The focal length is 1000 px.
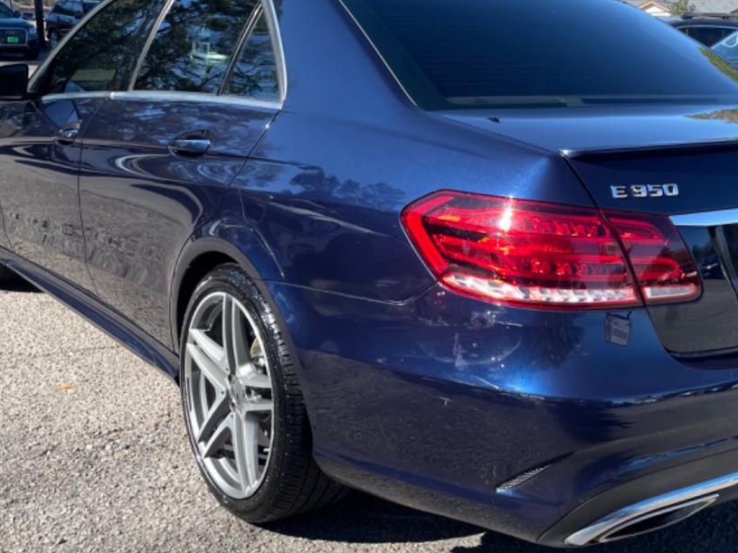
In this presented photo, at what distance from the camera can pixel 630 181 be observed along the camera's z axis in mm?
2166

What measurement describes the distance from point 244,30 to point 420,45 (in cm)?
69

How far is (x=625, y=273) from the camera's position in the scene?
2.12 m

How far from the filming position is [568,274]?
2114 mm

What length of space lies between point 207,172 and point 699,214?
1513 millimetres

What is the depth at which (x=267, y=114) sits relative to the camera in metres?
2.92

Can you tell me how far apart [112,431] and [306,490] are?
1.17 m

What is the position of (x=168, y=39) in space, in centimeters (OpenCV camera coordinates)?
(-71, -85, 365)

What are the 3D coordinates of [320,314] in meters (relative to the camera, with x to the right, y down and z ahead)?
(-0.12, 0.10, 2.52)

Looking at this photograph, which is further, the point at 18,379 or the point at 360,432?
the point at 18,379

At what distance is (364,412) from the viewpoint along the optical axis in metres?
2.45

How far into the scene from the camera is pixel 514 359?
6.99 feet

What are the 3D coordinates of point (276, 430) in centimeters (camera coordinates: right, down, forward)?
(-25, 42, 272)

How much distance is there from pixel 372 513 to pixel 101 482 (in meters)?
0.88

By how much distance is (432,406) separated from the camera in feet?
7.48

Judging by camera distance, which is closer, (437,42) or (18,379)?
(437,42)

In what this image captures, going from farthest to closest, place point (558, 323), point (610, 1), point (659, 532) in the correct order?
point (610, 1)
point (659, 532)
point (558, 323)

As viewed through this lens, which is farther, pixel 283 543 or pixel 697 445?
pixel 283 543

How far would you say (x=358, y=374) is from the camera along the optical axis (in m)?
2.43

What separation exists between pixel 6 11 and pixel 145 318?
2846 centimetres

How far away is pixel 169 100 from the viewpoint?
3.45 metres

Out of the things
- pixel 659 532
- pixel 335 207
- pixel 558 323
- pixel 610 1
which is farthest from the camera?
pixel 610 1

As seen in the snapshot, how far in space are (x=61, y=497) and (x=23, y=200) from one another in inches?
72.0
